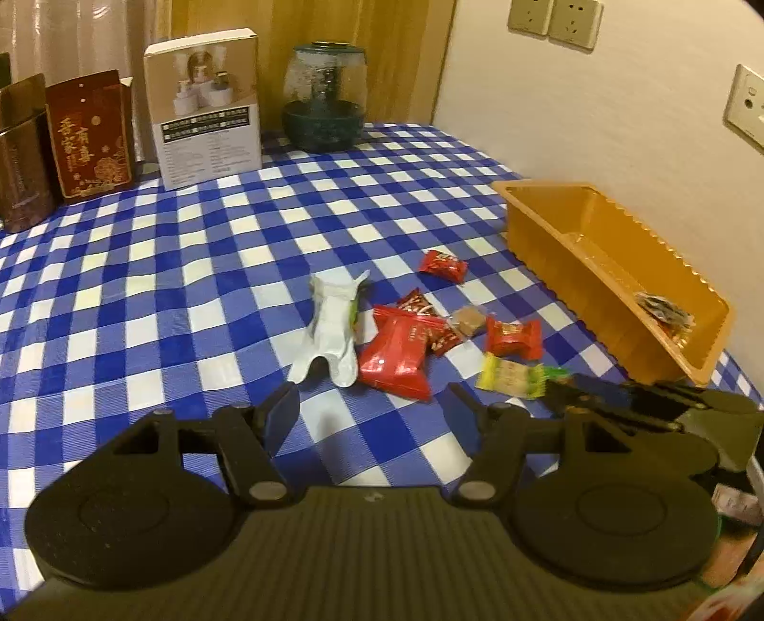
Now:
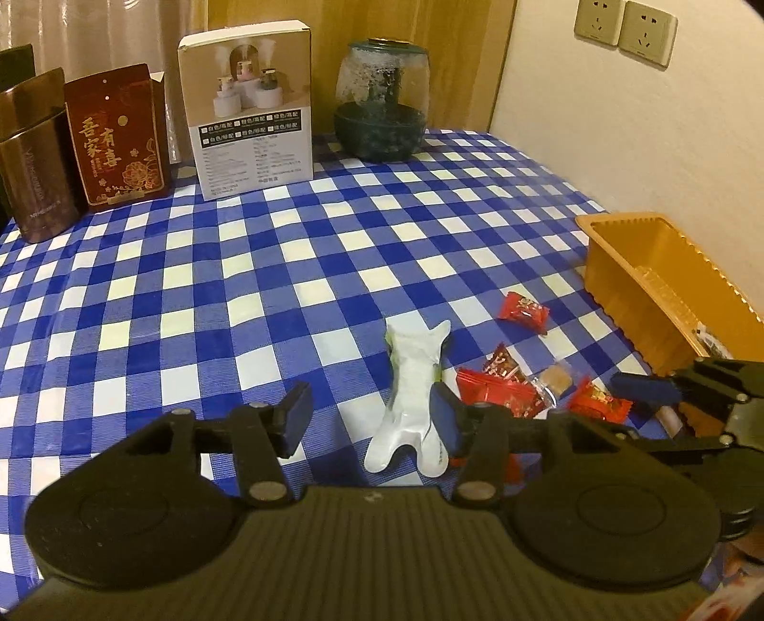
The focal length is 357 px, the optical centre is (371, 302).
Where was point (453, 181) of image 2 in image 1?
[389, 166]
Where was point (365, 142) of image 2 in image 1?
[308, 135]
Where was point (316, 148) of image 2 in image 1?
[266, 143]
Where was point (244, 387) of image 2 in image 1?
[194, 330]
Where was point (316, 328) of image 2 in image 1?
[255, 282]
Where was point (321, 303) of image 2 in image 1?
[261, 263]
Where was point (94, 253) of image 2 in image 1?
[70, 237]
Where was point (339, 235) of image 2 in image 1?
[281, 212]
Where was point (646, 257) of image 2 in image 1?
[576, 223]
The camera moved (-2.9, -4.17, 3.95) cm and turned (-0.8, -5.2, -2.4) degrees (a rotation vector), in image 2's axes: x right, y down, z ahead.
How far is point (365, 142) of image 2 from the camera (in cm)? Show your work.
Match in image 1: (308, 135)
Lens distortion: too large to triangulate
Depth ~ 42.4 cm
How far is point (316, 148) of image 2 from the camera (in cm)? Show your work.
Match in image 1: (266, 143)
Lens distortion: too large to triangulate
Depth ~ 46.7 cm
